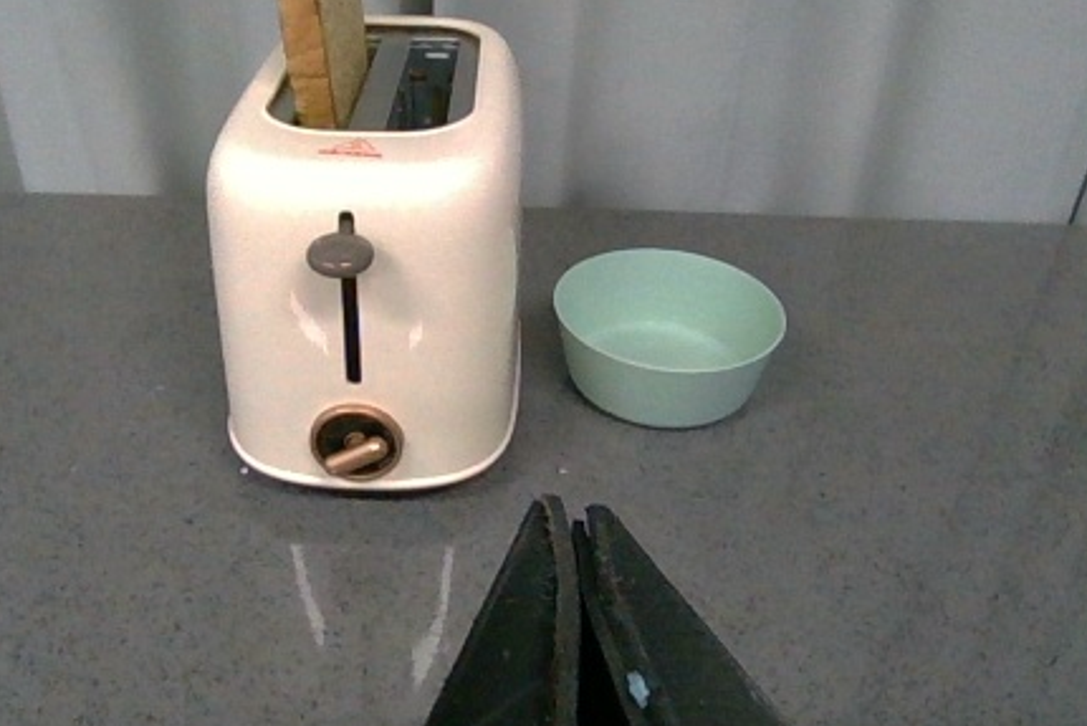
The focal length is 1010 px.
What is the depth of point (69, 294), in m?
0.61
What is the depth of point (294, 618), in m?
0.40
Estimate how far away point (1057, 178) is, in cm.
71.3
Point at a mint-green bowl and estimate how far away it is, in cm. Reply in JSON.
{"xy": [671, 335], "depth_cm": 57.7}
